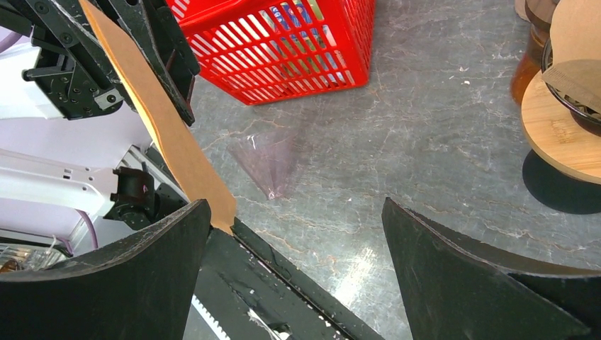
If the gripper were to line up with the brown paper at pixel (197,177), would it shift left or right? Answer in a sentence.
Aligning the TCP with the brown paper at pixel (197,177) requires a shift to the left.
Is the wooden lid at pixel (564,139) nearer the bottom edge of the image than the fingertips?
No.
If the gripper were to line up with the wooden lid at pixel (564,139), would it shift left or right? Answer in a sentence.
Aligning the TCP with the wooden lid at pixel (564,139) requires a shift to the right.
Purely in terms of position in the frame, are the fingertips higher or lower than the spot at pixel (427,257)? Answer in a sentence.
In the frame, the fingertips appear higher than the spot at pixel (427,257).
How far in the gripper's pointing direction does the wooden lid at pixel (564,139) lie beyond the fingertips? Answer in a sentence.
For the fingertips to be even with the wooden lid at pixel (564,139), the arm must advance 7.7 centimeters.
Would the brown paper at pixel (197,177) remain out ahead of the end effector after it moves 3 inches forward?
No.
